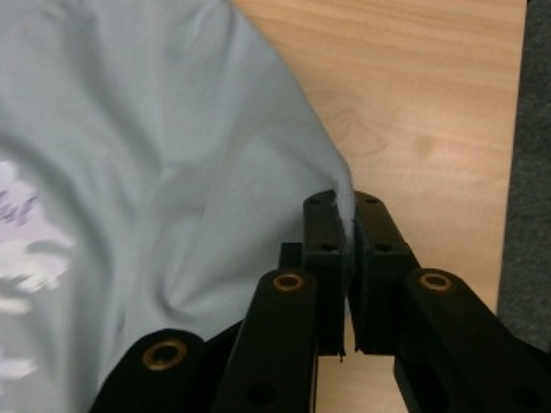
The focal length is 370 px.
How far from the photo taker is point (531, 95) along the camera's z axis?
891mm

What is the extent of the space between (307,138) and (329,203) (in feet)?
0.144

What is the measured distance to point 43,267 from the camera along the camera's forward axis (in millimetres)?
173

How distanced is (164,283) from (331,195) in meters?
0.088

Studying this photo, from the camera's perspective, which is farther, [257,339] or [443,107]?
[443,107]

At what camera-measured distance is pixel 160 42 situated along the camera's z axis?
0.646 ft

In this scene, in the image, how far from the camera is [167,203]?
0.179m

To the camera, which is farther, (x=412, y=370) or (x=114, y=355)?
(x=114, y=355)

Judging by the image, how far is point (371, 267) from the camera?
8.0 cm

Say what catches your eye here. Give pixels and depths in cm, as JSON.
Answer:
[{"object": "shirt", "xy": [111, 129], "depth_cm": 18.8}]

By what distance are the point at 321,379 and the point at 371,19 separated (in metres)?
0.183

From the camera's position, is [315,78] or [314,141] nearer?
[314,141]

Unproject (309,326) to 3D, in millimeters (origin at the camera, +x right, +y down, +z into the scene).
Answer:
(6, 20, 63)

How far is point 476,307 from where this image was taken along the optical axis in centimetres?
6.4

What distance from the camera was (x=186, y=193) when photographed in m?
0.180

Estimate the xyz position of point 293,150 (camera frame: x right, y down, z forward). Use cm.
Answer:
(0.7, -2.2, 14.8)

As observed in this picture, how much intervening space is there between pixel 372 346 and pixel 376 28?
171 millimetres

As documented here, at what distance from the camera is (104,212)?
0.593 ft
